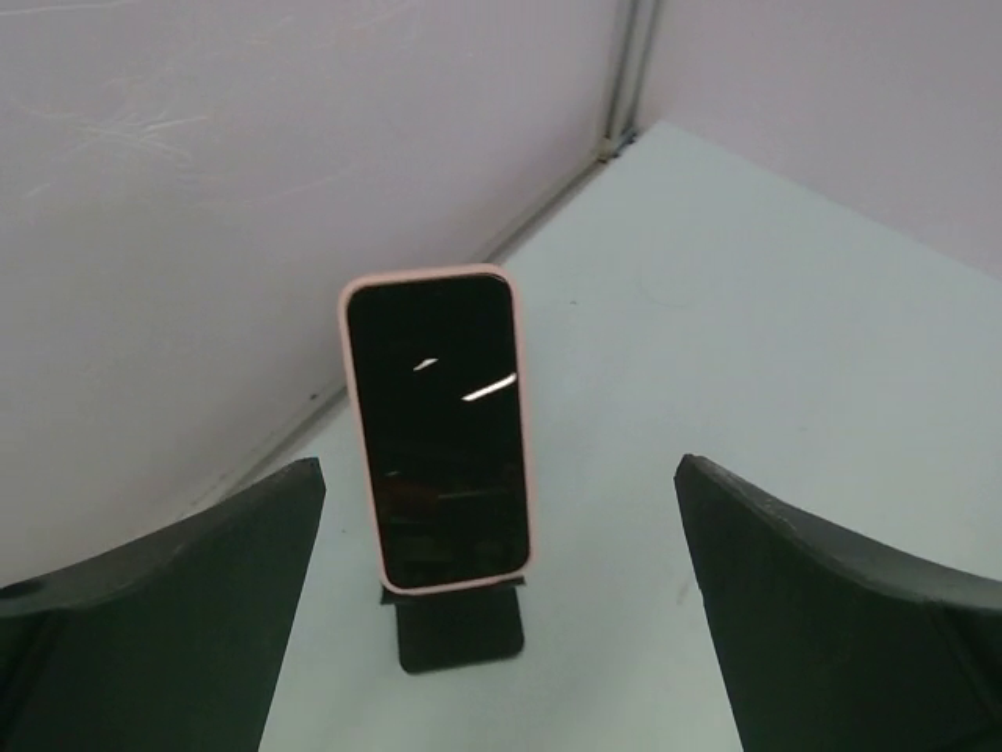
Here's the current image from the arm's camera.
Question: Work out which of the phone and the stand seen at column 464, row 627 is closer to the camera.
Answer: phone

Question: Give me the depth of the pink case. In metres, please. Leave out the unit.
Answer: 0.244

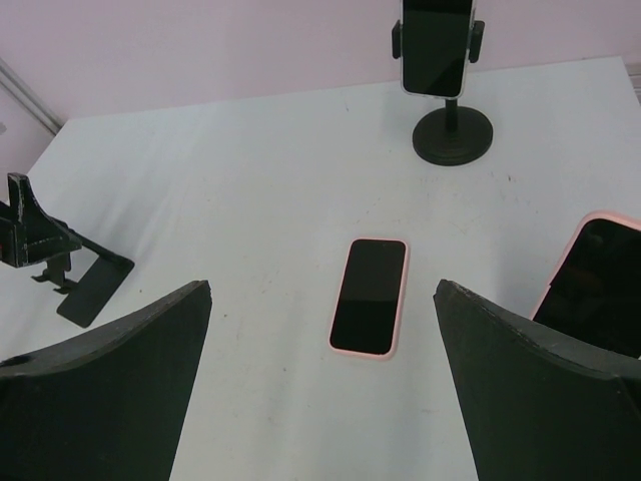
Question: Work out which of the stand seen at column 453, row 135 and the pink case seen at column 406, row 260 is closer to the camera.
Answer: pink case

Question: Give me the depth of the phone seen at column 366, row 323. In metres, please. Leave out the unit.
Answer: 0.437

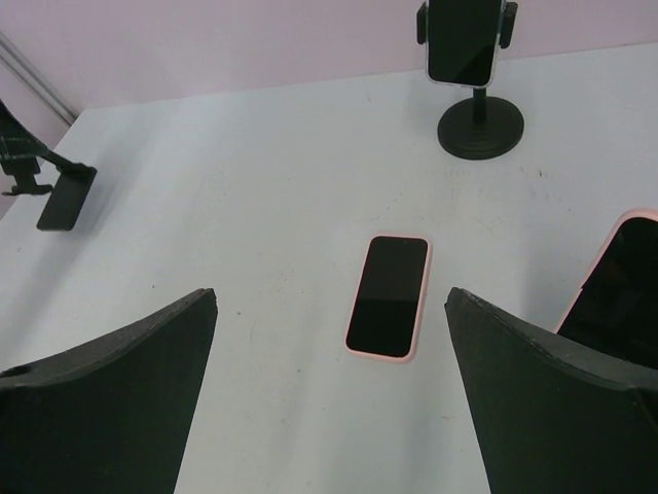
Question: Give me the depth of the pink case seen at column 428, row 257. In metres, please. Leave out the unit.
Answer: 0.459

